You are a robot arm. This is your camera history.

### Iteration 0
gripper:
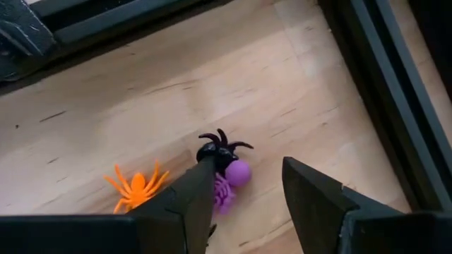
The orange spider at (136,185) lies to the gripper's left.

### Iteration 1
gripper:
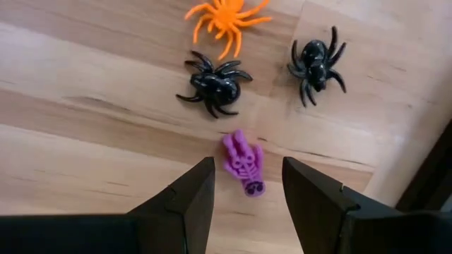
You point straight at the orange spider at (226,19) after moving 1.2 centimeters left and 6.4 centimeters up.
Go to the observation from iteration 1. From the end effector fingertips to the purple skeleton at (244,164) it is 0.5 centimeters.

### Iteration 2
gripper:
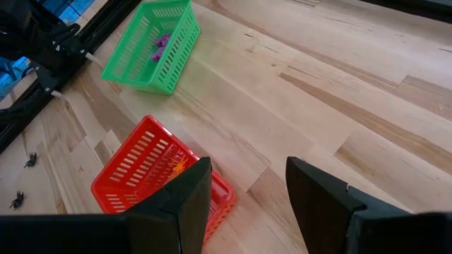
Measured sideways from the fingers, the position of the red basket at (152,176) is 11.6 centimeters left.
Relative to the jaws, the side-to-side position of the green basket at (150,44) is 15.2 centimeters left.
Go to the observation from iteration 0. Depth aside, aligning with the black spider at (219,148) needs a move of 1.6 centimeters left and 0.6 centimeters up.
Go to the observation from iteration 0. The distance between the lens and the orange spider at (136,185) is 10.7 centimeters.
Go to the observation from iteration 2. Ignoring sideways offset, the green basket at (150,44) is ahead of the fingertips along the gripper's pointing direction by 32.6 centimeters.
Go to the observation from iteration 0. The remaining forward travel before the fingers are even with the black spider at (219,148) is 0.6 centimeters.
